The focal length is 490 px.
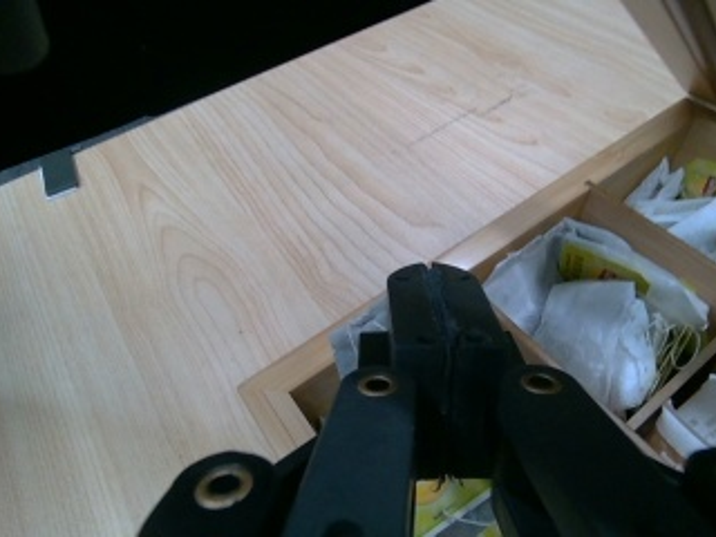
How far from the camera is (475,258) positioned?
0.169 meters

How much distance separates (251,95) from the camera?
0.383 meters

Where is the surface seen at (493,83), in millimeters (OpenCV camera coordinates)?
(102, -139, 360)

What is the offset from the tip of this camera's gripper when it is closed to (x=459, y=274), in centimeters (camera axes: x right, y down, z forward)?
(0.8, -0.5, 0.0)

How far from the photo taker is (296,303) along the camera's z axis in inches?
10.17

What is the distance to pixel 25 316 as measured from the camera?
27.5 cm

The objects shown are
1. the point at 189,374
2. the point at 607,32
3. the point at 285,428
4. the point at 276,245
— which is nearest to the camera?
the point at 285,428

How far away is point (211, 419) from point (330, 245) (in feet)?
0.365

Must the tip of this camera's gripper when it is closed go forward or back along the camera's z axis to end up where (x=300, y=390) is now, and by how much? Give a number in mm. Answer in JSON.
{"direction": "forward", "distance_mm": 38}

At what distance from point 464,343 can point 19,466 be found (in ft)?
0.770

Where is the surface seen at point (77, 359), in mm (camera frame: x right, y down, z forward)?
(-142, 46, 254)

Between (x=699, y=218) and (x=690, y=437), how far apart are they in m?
0.098

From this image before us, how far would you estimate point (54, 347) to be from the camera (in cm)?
26.0

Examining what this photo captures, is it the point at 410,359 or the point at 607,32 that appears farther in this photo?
the point at 607,32

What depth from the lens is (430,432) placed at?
7.8 cm

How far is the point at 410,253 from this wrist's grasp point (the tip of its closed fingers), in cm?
15.9

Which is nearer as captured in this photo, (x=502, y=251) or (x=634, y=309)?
(x=634, y=309)

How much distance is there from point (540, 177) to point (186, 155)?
0.782 feet

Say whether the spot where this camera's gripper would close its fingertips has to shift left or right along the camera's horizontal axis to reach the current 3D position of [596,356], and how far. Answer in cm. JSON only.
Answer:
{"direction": "right", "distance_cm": 6.1}

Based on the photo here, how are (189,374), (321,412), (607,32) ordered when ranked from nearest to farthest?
(321,412) < (189,374) < (607,32)

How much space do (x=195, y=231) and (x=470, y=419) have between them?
0.254 meters

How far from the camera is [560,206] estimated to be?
0.179 meters

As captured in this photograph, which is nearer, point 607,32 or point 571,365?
point 571,365

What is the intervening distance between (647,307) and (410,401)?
0.131 metres

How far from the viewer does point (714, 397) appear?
0.455 feet

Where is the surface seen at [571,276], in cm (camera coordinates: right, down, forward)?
(8.3, 0.3, 18.3)

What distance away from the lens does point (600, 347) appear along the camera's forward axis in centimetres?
15.0
